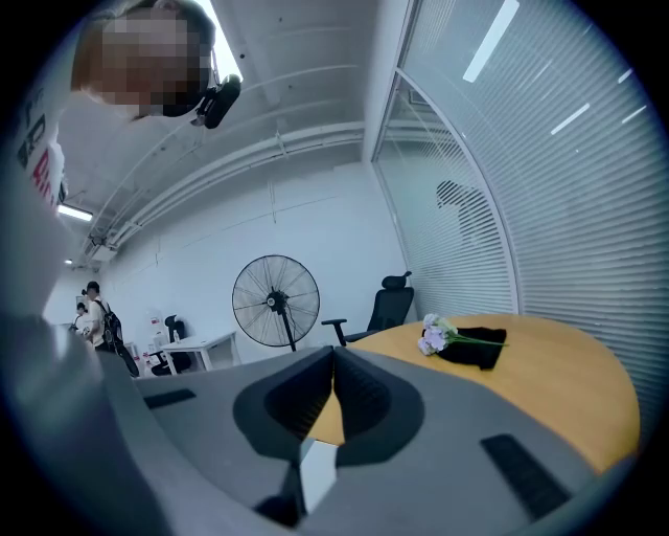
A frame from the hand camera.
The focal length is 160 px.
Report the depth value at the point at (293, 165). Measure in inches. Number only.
80
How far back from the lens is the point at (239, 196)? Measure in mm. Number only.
1981
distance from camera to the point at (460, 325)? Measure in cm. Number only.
59
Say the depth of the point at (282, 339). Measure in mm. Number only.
1283
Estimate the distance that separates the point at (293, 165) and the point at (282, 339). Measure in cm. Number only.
226
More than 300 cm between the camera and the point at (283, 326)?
No
